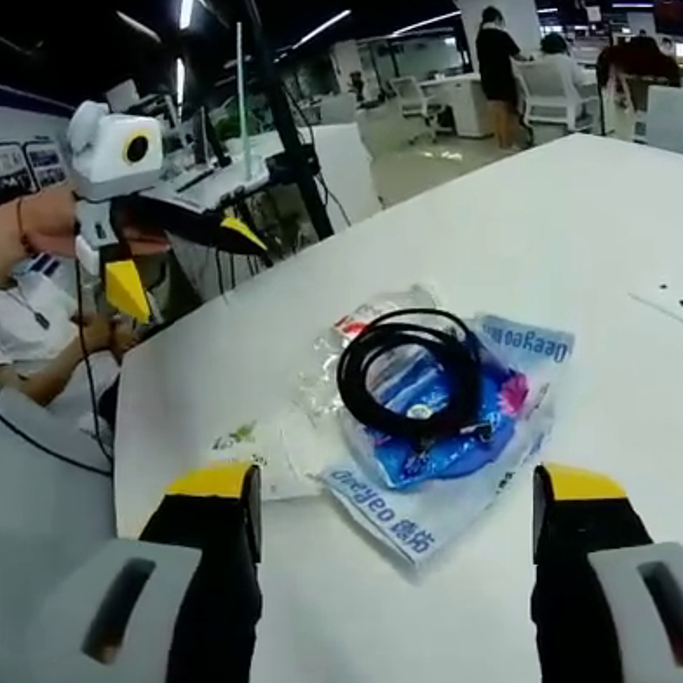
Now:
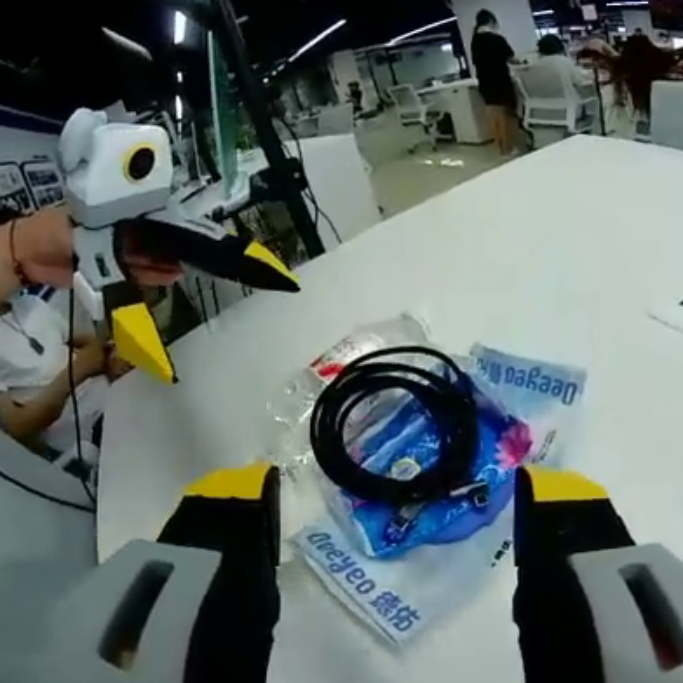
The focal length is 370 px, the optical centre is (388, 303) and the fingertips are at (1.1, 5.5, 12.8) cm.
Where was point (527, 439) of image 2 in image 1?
[524, 387]
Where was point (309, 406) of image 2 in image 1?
[335, 359]
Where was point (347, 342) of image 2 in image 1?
[367, 306]
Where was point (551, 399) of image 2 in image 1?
[545, 358]
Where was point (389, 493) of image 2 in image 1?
[406, 433]
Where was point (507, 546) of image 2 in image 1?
[510, 478]
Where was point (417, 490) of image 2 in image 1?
[430, 431]
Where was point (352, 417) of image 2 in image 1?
[373, 368]
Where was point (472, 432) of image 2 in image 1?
[477, 383]
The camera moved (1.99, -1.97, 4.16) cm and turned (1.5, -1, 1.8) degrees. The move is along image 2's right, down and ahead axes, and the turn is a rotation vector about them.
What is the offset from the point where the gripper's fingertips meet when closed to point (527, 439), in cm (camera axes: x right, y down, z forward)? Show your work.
In image 1: (524, 387)
Lens distortion: too large to triangulate
Estimated depth: about 20.7 cm
Right of the camera: about 8.6 cm
Down from the camera: about 8.5 cm
From the fingertips = (right, down, depth) - fingertips = (8.6, 8.5, 20.7) - (1.1, 5.5, 12.8) = (7.5, 3.0, 7.9) cm
Between the fingers? no
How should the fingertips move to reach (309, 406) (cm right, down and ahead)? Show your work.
In image 1: (335, 359)
Lens distortion: too large to triangulate
Estimated depth: about 25.6 cm
Right of the camera: about -5.7 cm
Down from the camera: about 7.5 cm
From the fingertips = (right, down, depth) - fingertips = (-5.7, 7.5, 25.6) - (1.1, 5.5, 12.8) = (-6.8, 2.0, 12.8) cm
Between the fingers? no
